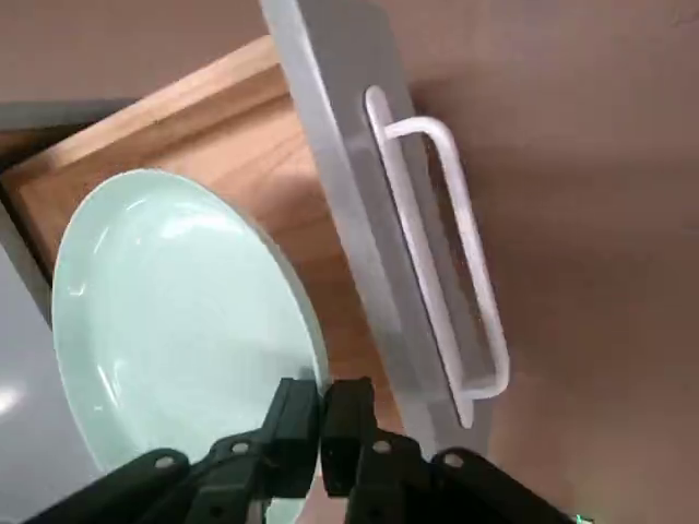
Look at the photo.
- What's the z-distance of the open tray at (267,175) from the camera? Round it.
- 35 cm
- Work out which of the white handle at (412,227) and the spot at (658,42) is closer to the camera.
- the white handle at (412,227)
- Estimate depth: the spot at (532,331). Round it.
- 49 cm
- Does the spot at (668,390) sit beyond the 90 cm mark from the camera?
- no
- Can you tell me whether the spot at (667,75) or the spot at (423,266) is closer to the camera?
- the spot at (423,266)
